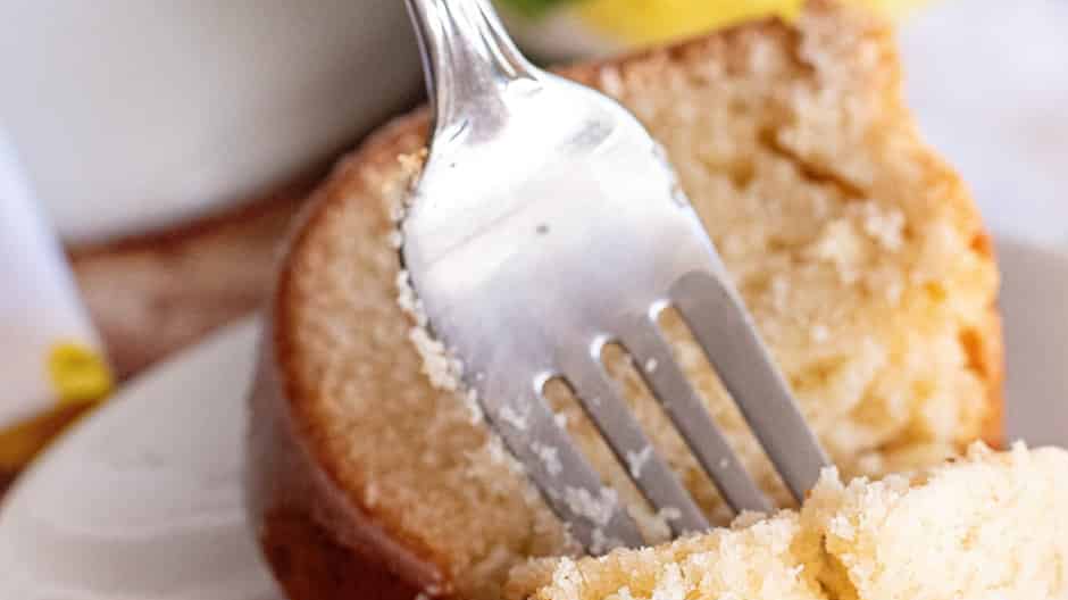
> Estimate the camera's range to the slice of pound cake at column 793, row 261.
~14.3 in
